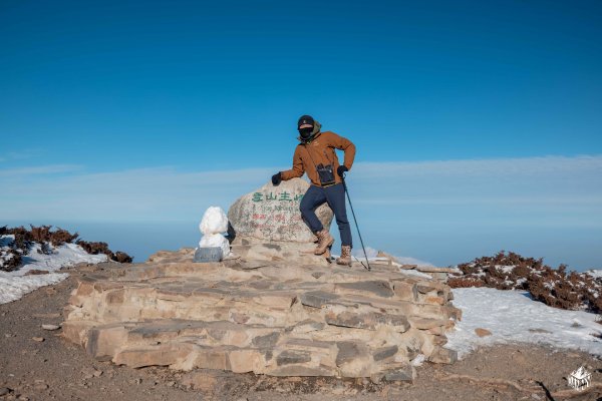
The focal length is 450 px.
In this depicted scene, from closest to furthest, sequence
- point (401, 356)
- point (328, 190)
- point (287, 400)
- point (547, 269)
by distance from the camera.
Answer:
point (287, 400)
point (401, 356)
point (328, 190)
point (547, 269)

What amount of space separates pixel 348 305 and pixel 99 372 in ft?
13.9

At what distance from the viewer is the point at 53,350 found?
7.99 metres

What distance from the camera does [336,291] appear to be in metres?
8.88

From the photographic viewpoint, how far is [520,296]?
12477mm

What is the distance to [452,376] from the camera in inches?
293

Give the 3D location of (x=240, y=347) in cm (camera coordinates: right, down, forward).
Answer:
(-103, 249, 757)

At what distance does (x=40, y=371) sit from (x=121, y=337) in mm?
1260

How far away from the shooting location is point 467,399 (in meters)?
6.72

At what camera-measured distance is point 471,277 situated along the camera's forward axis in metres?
15.2

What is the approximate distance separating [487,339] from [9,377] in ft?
28.2

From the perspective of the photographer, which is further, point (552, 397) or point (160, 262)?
point (160, 262)

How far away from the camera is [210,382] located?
696cm

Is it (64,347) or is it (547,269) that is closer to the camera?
(64,347)

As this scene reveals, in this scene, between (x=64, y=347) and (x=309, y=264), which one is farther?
(x=309, y=264)

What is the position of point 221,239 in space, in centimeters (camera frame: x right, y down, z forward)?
(-187, 91, 1047)

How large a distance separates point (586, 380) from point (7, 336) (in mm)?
10270

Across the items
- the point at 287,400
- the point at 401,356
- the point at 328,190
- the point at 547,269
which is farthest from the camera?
the point at 547,269

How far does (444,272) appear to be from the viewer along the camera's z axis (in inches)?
543

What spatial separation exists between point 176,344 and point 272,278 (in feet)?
8.72

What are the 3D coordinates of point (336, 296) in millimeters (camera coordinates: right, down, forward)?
(672, 1808, 8430)

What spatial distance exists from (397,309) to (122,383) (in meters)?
4.92

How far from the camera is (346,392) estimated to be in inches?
269
